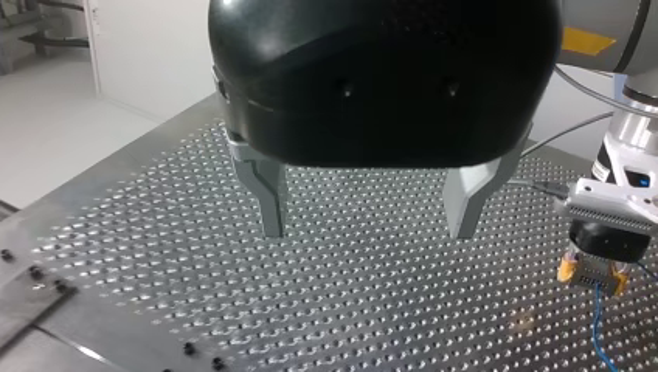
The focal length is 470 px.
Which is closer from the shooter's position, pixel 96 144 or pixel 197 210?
pixel 197 210

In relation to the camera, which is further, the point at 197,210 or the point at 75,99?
the point at 75,99

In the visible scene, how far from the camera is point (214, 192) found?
1.967ft

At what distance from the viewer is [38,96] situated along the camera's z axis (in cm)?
194.6

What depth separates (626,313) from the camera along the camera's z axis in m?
0.57

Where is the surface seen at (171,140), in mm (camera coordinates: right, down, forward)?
(-230, -85, 668)

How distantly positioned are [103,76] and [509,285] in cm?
188.3

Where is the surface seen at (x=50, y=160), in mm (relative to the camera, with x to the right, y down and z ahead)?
(-1000, -142, 1668)

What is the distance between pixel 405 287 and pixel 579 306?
0.714 ft

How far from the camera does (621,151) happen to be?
19.10 inches

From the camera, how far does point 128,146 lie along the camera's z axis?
637 mm

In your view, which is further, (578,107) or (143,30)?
(143,30)

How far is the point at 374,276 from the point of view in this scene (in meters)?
0.54

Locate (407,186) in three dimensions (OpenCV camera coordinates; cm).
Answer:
(10.8, -2.0, 69.3)

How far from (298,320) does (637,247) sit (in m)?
0.35

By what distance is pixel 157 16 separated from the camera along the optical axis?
65.87 inches

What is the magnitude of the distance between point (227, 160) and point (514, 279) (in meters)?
0.41

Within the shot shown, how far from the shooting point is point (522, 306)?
0.55 metres

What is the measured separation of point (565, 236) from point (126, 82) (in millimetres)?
1772

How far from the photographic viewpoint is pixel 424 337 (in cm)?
48.8

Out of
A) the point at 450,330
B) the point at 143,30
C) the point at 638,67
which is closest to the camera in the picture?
the point at 638,67

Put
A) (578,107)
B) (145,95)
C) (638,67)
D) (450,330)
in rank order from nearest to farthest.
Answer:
(638,67) < (450,330) < (578,107) < (145,95)

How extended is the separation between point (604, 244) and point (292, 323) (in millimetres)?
330
